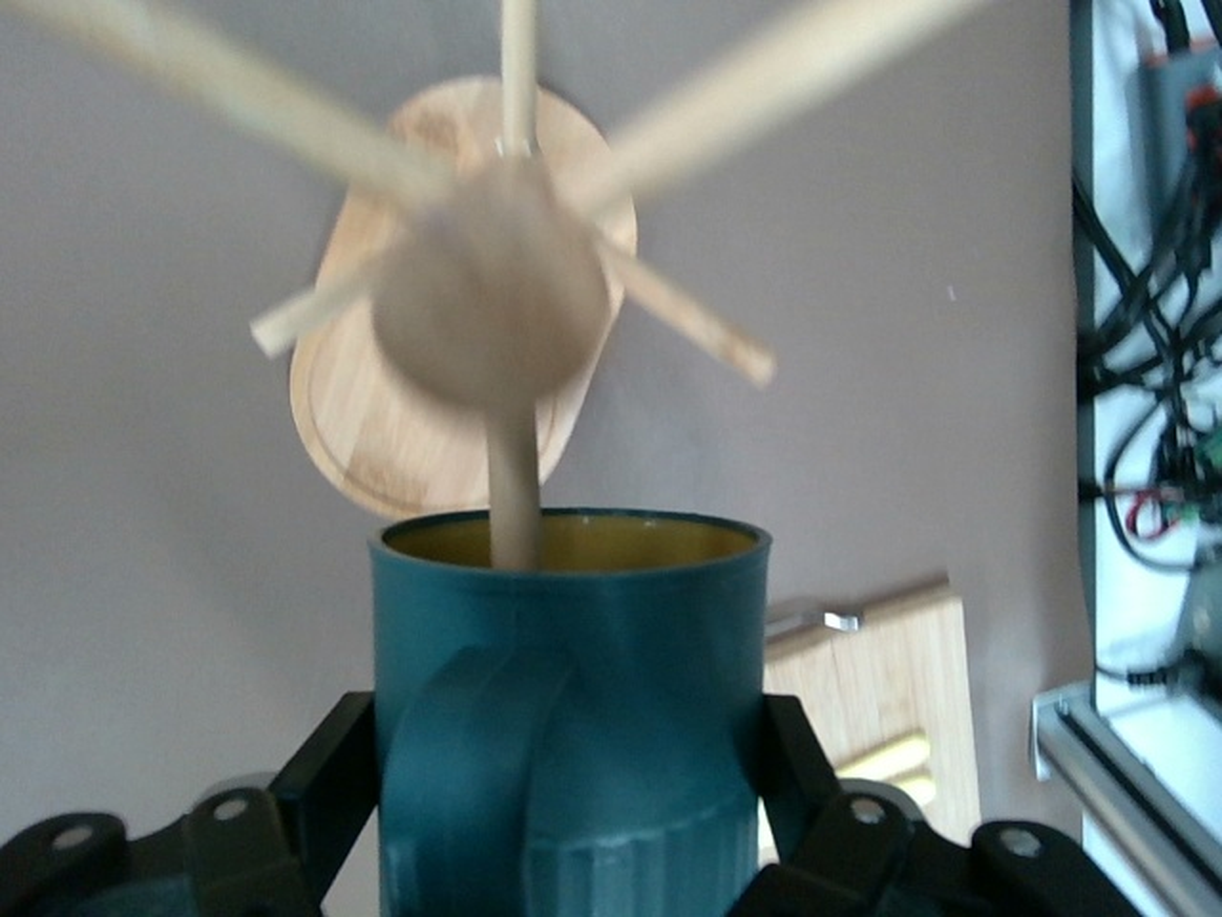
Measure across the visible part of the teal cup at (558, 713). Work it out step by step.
Real size ≈ 6.7 cm
Opposite edges: (377, 713), (758, 713)
Size in the image = 758 − 377 = 381 px
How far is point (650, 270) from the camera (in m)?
0.361
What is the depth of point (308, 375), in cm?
35.3
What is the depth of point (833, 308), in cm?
38.0
